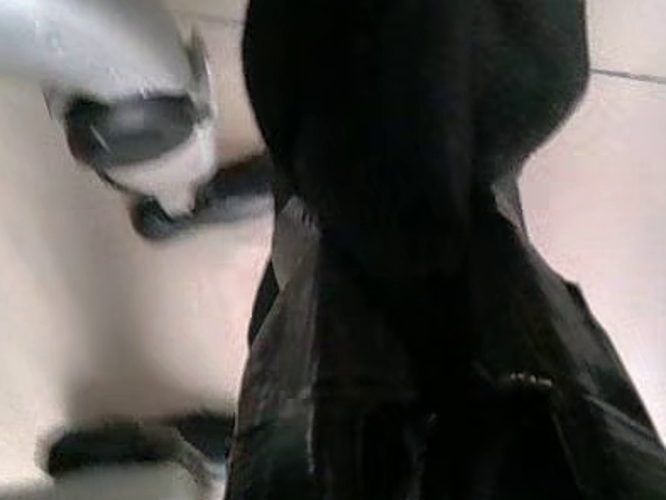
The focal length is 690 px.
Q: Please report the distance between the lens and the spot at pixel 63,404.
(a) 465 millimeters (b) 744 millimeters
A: b
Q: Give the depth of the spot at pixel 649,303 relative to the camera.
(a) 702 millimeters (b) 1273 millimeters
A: a
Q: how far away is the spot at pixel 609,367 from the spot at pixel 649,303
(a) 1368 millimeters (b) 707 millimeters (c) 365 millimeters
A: b
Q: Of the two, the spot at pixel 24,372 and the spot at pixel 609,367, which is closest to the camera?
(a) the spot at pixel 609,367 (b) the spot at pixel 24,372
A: a
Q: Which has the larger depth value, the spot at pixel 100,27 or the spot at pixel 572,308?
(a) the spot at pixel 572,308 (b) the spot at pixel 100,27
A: b
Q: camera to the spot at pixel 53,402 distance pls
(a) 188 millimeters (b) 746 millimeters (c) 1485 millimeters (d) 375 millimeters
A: b
